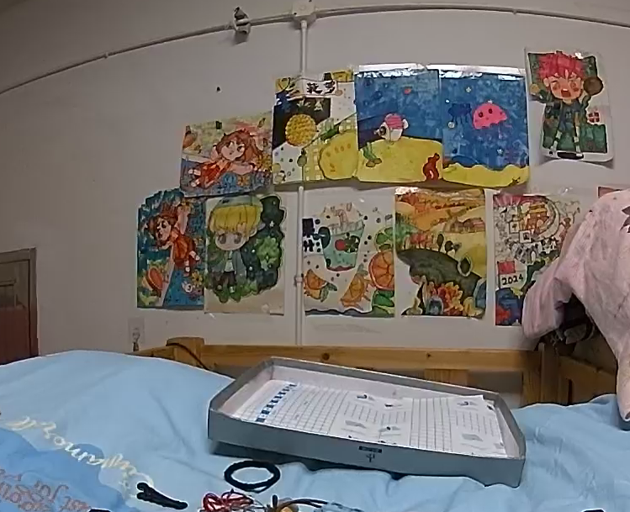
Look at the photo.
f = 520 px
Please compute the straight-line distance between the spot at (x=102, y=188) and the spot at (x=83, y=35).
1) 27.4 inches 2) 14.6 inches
1)
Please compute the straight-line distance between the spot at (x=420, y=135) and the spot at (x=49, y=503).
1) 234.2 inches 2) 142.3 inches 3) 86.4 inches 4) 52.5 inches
4)
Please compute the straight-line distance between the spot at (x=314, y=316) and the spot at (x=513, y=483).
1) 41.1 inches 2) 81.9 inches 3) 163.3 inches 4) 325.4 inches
1)
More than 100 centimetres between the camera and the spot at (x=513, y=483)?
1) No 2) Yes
1)
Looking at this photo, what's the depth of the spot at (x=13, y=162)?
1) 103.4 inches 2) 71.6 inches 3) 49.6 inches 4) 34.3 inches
2)
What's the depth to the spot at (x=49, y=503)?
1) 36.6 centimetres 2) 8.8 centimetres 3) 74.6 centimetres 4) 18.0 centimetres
1)
